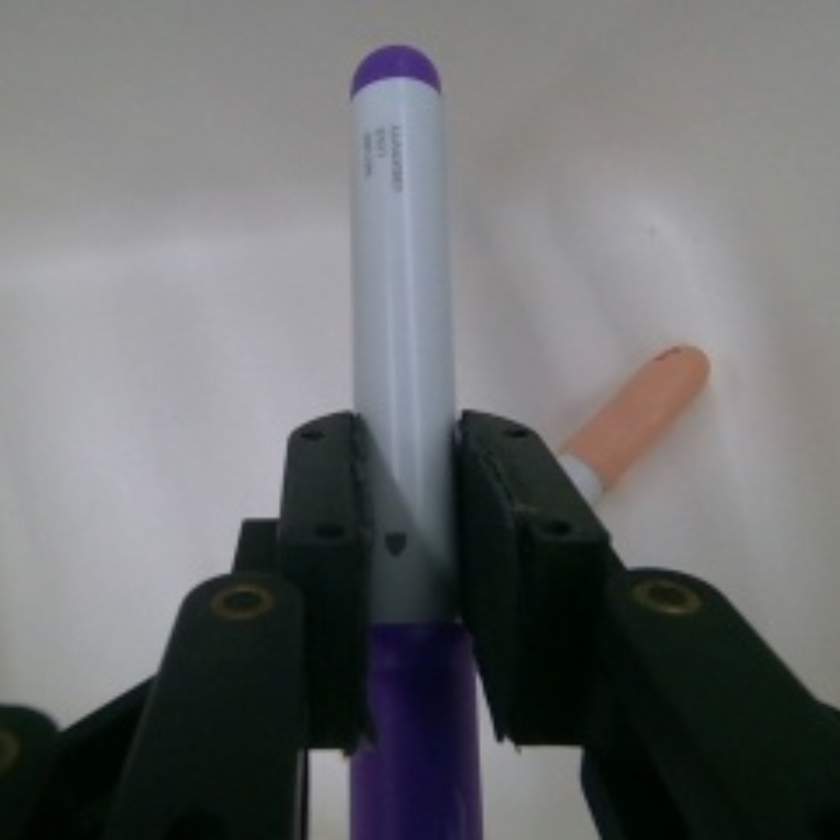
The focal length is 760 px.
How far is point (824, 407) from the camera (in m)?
0.186
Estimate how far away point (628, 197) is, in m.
0.207
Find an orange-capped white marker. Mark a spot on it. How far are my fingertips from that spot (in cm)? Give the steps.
Where the fingertips would meet: at (401, 464), depth: about 11.2 cm
Orange-capped white marker: at (638, 414), depth: about 20.8 cm
Forward = object depth - fingertip depth = 20.8 - 11.2 = 9.6 cm
Right of the fingertips: about 7.3 cm
Down from the fingertips: about -0.8 cm
Total distance = sqrt(forward^2 + right^2 + down^2) = sqrt(9.6^2 + 7.3^2 + (-0.8)^2) = 12.1 cm
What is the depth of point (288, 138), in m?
0.187
